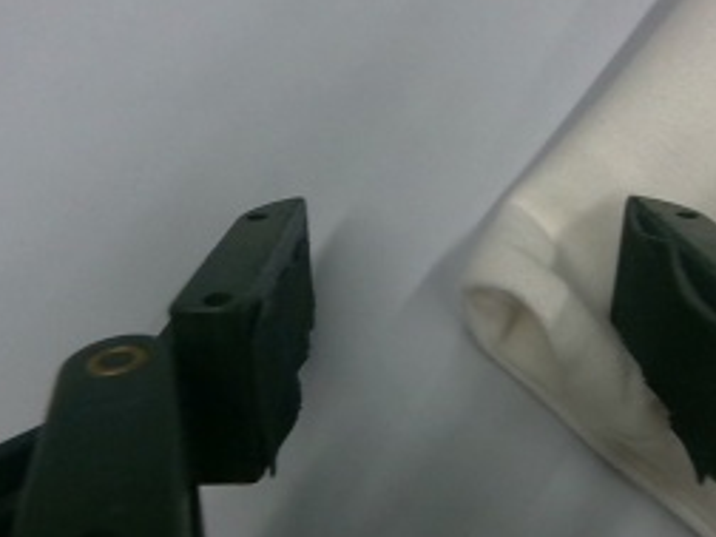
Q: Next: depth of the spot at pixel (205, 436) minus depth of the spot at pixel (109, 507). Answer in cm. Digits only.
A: 2.5
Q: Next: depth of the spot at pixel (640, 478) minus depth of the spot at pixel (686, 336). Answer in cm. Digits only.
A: 4.1
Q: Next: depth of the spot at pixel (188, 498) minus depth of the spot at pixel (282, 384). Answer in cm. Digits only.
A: -3.0
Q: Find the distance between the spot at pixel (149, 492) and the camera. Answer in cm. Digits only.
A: 5.6
